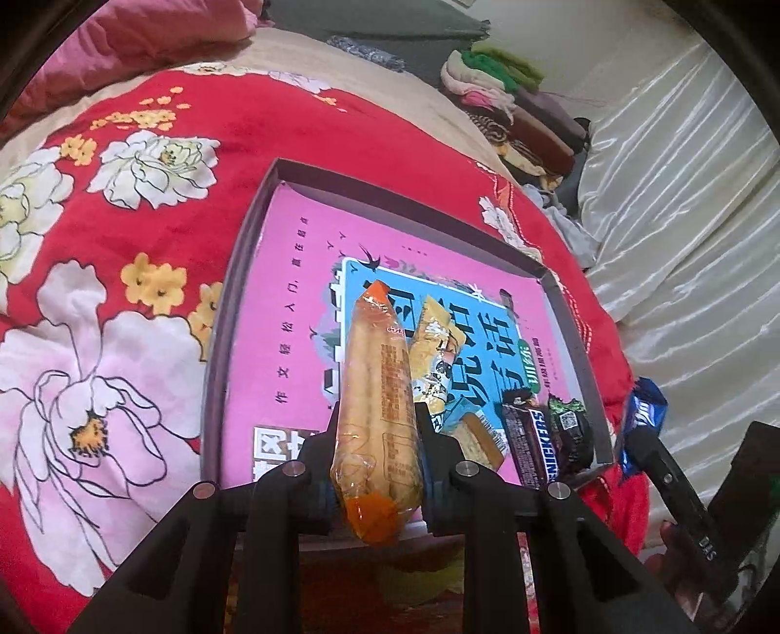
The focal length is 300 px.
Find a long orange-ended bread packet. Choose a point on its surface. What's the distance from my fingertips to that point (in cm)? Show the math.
Where the fingertips would meet: pixel (384, 412), depth ≈ 13.1 cm
Long orange-ended bread packet: pixel (375, 472), depth ≈ 7.4 cm
Forward = object depth - fingertip depth = 7.4 - 13.1 = -5.7 cm
Right of the fingertips ≈ -0.2 cm
Down from the fingertips ≈ 0.2 cm
Straight-line distance = √(forward² + right² + down²) = √((-5.7)² + (-0.2)² + 0.2²) = 5.7 cm
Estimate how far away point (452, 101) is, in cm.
123.8
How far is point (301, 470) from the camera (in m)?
0.074
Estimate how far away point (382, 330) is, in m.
0.115
